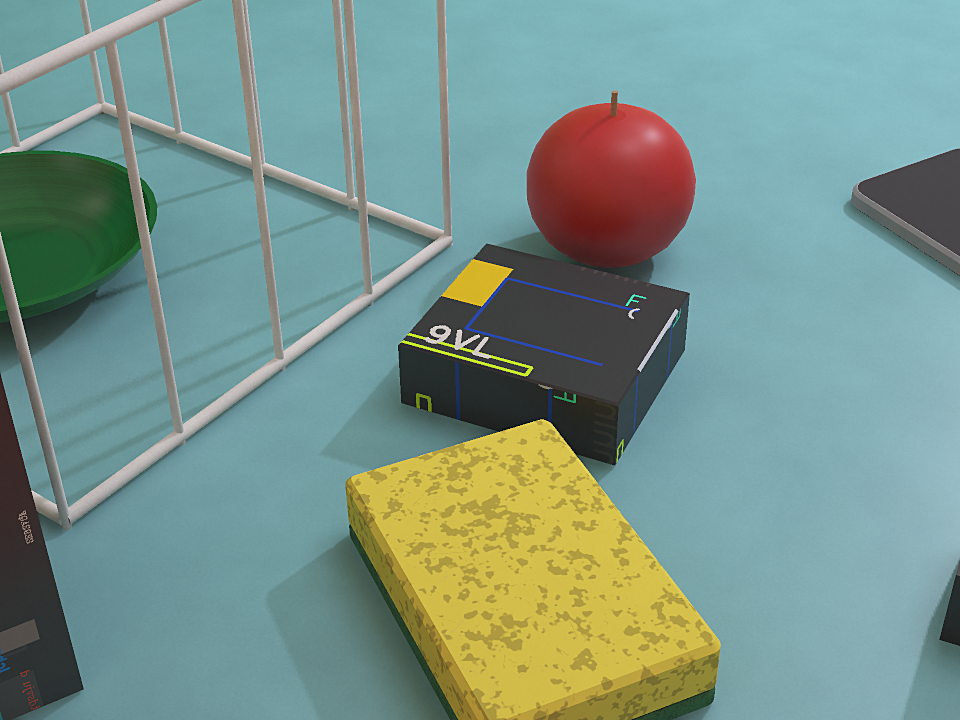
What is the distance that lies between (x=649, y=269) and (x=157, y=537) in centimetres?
23.5

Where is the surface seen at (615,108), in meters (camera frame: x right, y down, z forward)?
(0.053, -0.099, 0.575)

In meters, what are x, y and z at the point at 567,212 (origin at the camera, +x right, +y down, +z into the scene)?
(0.034, -0.057, 0.572)

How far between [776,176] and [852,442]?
0.19m

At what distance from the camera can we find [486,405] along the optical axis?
0.52 metres

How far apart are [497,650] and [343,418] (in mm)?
146

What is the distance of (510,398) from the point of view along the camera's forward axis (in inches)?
20.05

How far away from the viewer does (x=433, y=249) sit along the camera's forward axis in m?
0.61

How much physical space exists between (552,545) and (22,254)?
29.1 centimetres

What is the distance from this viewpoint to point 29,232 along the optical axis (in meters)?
0.63

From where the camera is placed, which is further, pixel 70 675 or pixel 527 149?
pixel 527 149

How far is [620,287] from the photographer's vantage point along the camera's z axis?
544 millimetres

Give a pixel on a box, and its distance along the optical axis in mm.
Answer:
(545, 349), 514 mm

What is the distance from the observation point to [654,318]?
52.8 centimetres

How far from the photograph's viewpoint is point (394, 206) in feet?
2.12

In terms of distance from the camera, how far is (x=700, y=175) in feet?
2.18

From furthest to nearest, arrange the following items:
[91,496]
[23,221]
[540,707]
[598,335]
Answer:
[23,221]
[598,335]
[91,496]
[540,707]

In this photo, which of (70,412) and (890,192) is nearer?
(70,412)
